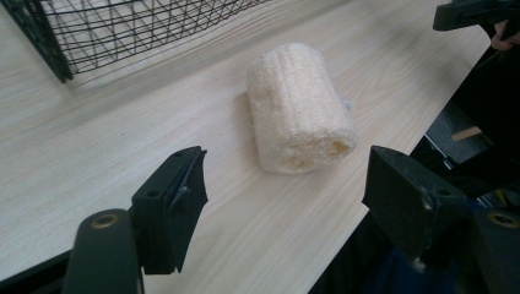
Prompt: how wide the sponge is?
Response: Approximately 6.1 centimeters

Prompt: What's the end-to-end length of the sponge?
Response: Approximately 9.0 centimeters

